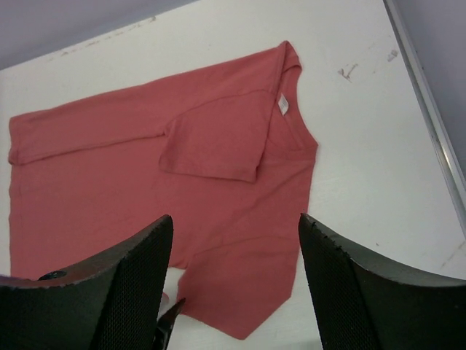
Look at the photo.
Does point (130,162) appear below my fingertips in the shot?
no
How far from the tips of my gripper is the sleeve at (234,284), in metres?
0.367
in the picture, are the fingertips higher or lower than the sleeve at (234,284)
higher
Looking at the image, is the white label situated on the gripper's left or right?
right
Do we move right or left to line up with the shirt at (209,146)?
left
